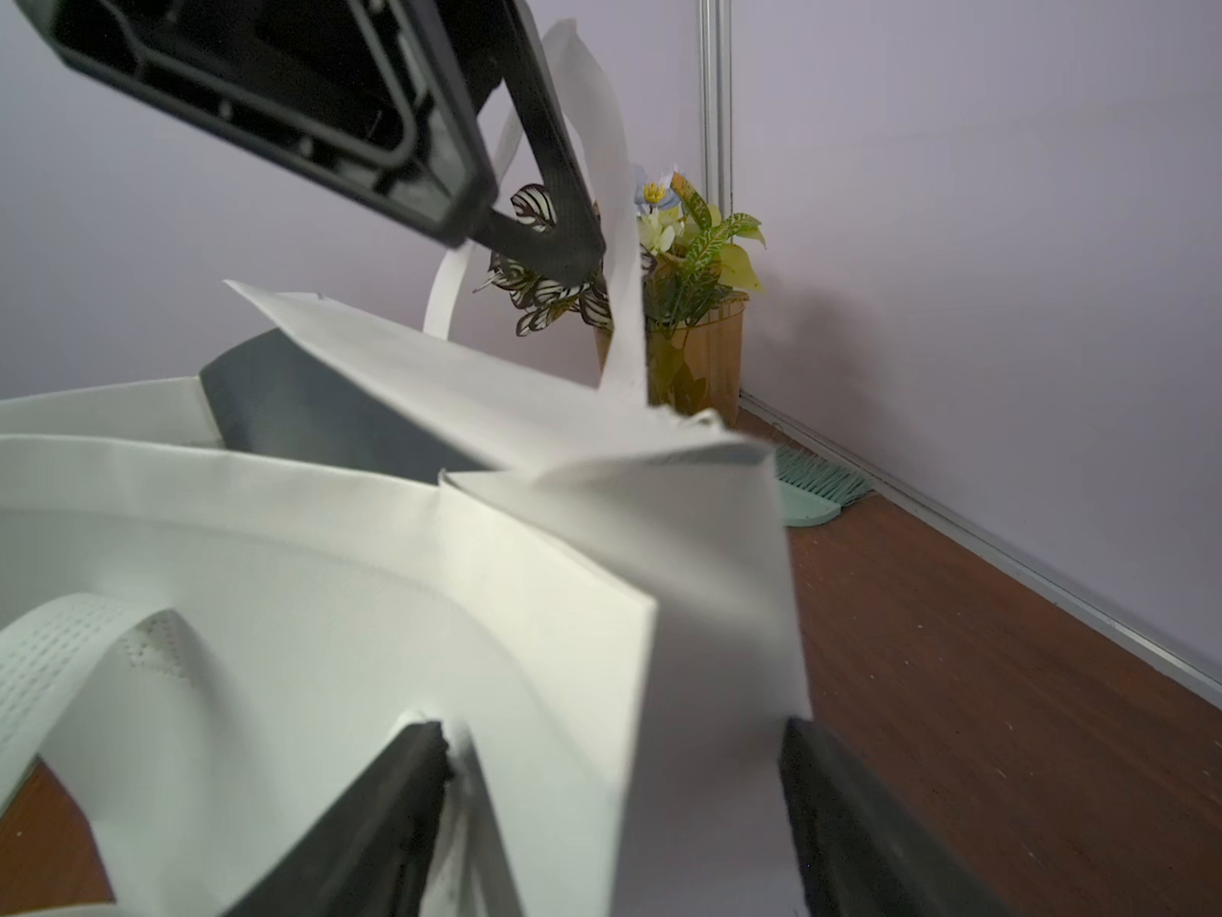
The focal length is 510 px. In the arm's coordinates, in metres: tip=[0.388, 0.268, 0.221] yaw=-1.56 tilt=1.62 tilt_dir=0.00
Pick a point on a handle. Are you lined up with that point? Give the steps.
Handle: pixel (622, 256)
Going straight down, the gripper lands: below the image
Offset right in the image ~ 0.018 m
Offset up in the image ~ 0.099 m
Image right, in the arm's axes = (cos(yaw), sin(yaw)) = (cos(-1.56), sin(-1.56)) = (0.011, -1.000)
Image up, in the arm's axes = (-sin(yaw), cos(yaw)) = (1.000, 0.011)
Move = offset right * image right + offset up * image up = 0.018 * (0.011, -1.000) + 0.099 * (1.000, 0.011) = (0.099, -0.017) m
New position = tip + move = (0.388, 0.268) + (0.099, -0.017) = (0.487, 0.251) m
Length of the move = sqrt(0.099**2 + (-0.017)**2) = 0.100 m
Lined up (within 0.02 m)? 0.100 >= 0.02, so no
